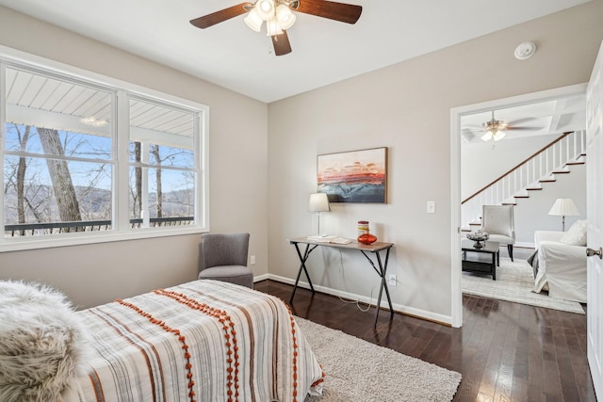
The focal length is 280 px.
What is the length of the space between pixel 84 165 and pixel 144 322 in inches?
81.4

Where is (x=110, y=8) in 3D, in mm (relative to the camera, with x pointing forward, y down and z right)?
(2236, -1535, -1516)

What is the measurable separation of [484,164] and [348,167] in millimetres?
5953

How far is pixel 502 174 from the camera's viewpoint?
7203mm

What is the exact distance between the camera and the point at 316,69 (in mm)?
3260

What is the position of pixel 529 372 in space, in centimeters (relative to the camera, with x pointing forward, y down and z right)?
(199, 121, 162)

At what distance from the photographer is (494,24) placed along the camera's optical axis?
95.6 inches

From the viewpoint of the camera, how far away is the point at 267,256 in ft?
14.4

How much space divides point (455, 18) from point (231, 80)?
8.19ft

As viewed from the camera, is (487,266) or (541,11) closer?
(541,11)

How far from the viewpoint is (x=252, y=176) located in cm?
417

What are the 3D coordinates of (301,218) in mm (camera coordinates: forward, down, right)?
(3986, 254, 7)

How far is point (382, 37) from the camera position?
8.58ft

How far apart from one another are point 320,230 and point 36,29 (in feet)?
11.2

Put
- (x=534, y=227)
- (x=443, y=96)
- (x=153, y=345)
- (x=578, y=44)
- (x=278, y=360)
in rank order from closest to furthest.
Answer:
(x=153, y=345) < (x=278, y=360) < (x=578, y=44) < (x=443, y=96) < (x=534, y=227)

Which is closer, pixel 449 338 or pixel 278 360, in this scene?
pixel 278 360

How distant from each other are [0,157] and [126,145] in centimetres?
92

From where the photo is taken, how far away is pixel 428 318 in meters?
2.90

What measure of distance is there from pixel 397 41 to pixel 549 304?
131 inches

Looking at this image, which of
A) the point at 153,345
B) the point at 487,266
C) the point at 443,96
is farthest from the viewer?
the point at 487,266

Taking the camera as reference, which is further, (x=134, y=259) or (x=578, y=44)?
(x=134, y=259)

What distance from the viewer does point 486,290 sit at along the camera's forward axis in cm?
372

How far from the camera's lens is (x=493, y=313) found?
3008mm
